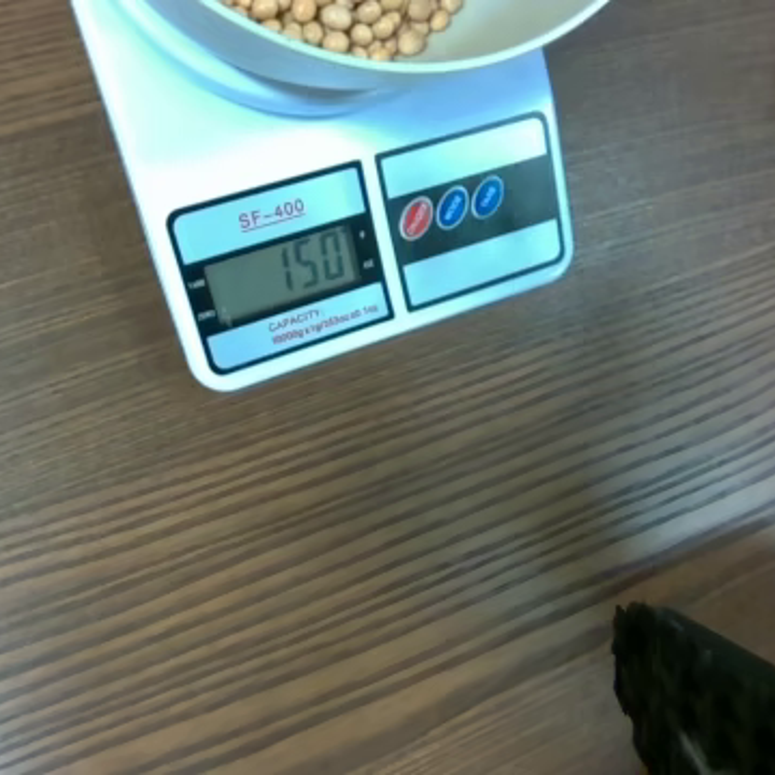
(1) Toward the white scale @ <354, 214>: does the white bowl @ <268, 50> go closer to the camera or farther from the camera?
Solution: farther
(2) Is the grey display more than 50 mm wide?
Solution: no
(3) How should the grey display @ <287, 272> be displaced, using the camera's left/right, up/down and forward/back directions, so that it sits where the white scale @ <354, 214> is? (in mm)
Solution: 22 mm to the right, then 20 mm up, then 1 mm forward
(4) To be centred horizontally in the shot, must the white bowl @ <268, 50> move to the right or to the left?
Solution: right
